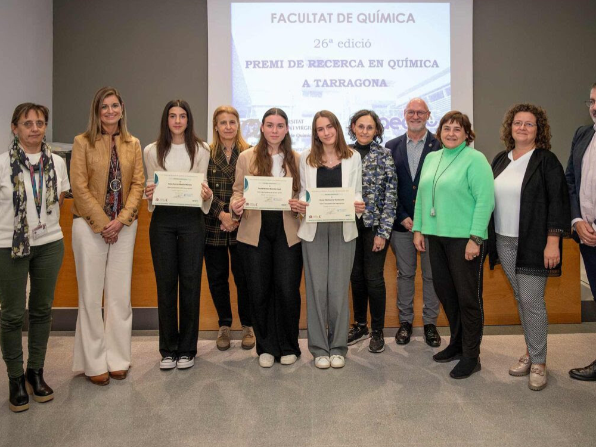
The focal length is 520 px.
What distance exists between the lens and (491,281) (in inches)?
153

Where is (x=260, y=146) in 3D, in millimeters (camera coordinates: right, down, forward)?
(-222, -455, 3063)

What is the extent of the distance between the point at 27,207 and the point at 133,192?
0.54 meters

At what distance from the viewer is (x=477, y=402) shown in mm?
2580

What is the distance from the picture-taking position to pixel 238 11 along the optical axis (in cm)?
659

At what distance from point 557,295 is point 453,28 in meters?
4.02

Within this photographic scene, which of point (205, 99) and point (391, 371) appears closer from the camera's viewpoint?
point (391, 371)

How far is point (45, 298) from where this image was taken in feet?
9.00

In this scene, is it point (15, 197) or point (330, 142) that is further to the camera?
point (330, 142)

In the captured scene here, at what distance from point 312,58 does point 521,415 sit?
5.14 m

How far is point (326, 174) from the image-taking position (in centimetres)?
303

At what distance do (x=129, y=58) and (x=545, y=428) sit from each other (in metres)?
6.42

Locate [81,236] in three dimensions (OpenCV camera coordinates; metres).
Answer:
(-1.17, 0.07, 2.84)

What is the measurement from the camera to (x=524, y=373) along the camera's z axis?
2.90m

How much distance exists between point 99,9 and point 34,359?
548 cm

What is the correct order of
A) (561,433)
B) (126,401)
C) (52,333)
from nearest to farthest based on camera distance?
1. (561,433)
2. (126,401)
3. (52,333)

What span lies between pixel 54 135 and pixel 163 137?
464 cm

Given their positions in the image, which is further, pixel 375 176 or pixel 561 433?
pixel 375 176

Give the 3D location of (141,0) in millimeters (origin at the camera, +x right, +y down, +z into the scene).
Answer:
(-2029, -2900, 6805)

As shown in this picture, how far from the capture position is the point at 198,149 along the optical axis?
3.09 metres

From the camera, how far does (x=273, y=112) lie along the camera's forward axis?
300cm

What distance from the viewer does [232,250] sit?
3414 millimetres

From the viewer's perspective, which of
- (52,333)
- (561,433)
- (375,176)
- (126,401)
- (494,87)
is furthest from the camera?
(494,87)
